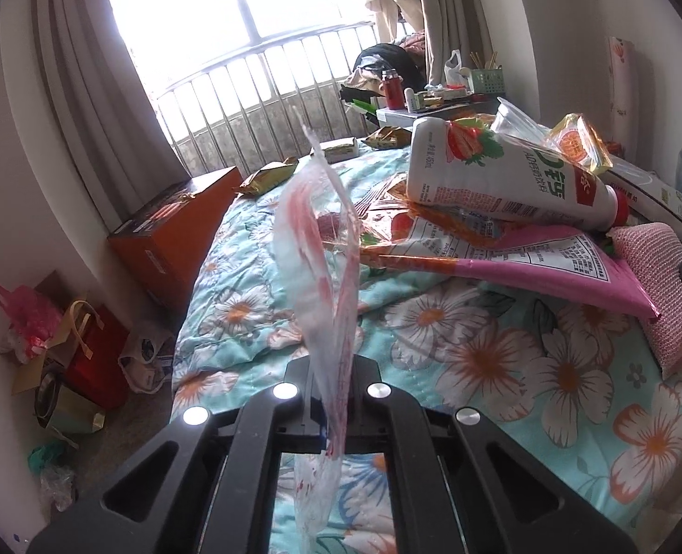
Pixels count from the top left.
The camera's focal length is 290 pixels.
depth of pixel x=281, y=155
approx. 216.4 cm

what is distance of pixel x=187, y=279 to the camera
approx. 81.5 cm

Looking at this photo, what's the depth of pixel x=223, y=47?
approx. 154.8 cm

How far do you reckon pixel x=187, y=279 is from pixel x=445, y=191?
approx. 85.3 cm

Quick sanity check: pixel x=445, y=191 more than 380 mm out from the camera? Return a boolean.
false

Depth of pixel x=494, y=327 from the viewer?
approx. 15.9 cm

